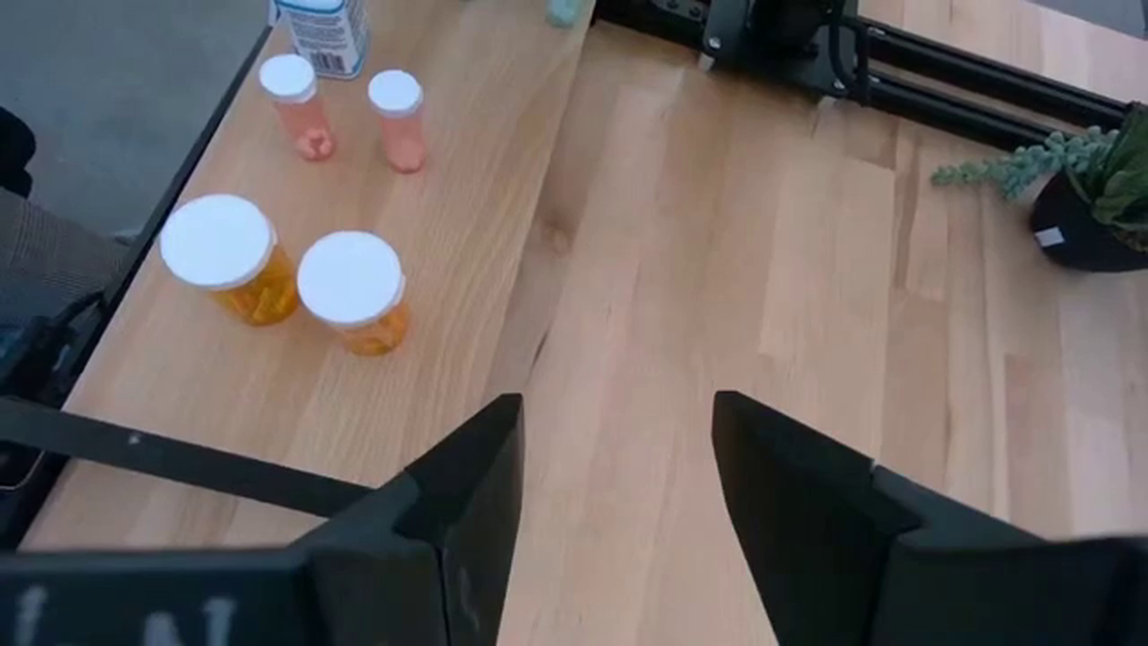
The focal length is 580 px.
So which is further, the black bar at [38, 427] or the white bottle at [332, 43]?
A. the white bottle
B. the black bar
-> A. the white bottle
Looking at this picture, how long is the orange-bodied bottle at [289, 81]?
A. 6.3 cm
B. 11.1 cm
C. 3.6 cm
D. 2.0 cm
-> A. 6.3 cm
Give the depth of the white cap at [217, 235] relative to the camera.
A. 24.9 cm
B. 13.2 cm
-> A. 24.9 cm
will need to grip the white cap at [217, 235], how wide is it
A. 4.3 cm
B. 6.1 cm
C. 11.9 cm
D. 8.5 cm
-> A. 4.3 cm
I need the actual distance from the orange-bodied bottle at [289, 81] to the white cap at [217, 235], not the on-screen one.
A. 4.3 cm
B. 2.9 cm
C. 9.8 cm
D. 6.5 cm
-> C. 9.8 cm
How wide should I open the fingers to get around the orange-bodied bottle at [289, 81]?
A. 2.4 cm
B. 5.1 cm
-> A. 2.4 cm
